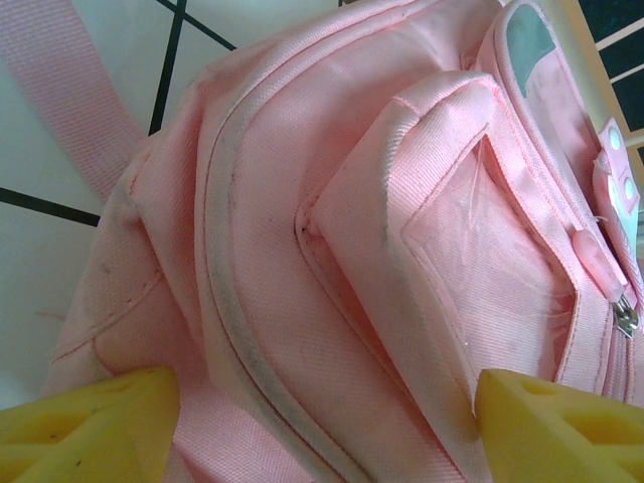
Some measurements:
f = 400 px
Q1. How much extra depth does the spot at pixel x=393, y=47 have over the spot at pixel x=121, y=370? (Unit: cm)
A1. About 5.6 cm.

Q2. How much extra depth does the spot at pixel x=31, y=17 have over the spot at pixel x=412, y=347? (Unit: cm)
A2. About 3.7 cm.

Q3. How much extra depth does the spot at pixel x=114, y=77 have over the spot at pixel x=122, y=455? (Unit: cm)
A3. About 7.2 cm.

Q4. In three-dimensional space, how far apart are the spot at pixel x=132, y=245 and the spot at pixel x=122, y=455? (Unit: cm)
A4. Around 4.4 cm, point to point.

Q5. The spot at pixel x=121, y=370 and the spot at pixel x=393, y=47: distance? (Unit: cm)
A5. About 13.3 cm.

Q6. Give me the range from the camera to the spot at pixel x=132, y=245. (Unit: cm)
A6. It's 9.1 cm away.

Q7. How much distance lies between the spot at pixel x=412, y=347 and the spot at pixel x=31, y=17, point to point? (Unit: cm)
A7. Around 15.3 cm.

